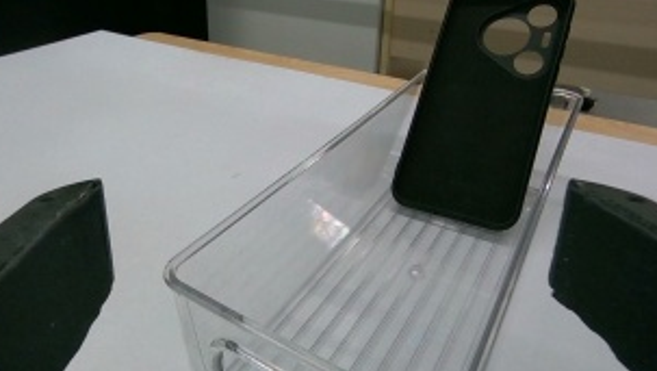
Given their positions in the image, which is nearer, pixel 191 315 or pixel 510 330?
pixel 191 315

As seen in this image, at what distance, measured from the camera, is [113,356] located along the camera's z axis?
0.205 m

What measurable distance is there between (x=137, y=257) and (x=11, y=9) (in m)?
1.374

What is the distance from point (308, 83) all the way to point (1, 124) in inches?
12.05

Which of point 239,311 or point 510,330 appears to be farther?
point 510,330

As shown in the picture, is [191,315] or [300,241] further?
[300,241]

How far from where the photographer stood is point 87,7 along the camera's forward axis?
1.433 m

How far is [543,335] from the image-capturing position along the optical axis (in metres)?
0.230

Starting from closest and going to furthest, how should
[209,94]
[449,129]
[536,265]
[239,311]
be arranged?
[239,311] < [536,265] < [449,129] < [209,94]

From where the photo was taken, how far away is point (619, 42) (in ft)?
4.220

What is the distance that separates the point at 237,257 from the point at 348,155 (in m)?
0.090

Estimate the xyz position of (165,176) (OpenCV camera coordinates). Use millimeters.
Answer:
(-120, -6, 338)

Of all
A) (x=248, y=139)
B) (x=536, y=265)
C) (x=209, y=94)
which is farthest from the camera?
(x=209, y=94)

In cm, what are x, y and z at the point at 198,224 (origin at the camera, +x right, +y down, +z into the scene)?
(-8.2, 2.4, 29.1)

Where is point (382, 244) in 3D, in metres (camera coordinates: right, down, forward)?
(0.031, 0.034, 0.281)

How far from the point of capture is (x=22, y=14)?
1.270m

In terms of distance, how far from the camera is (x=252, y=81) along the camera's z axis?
0.517 meters

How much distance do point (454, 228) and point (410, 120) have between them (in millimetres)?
77

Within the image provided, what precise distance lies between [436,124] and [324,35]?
1439 millimetres

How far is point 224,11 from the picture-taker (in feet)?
6.009

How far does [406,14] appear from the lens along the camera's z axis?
152.3cm

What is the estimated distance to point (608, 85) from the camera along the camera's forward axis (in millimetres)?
1349

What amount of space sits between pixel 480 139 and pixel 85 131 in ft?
1.069
